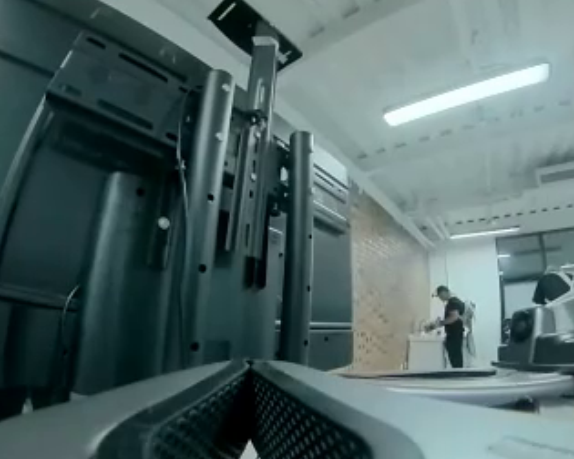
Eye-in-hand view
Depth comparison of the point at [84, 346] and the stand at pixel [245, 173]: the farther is the stand at pixel [245, 173].
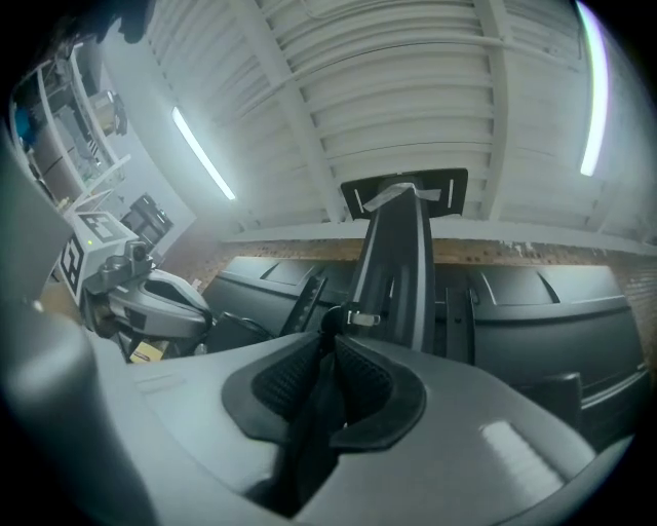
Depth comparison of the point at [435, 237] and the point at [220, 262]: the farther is the point at [220, 262].
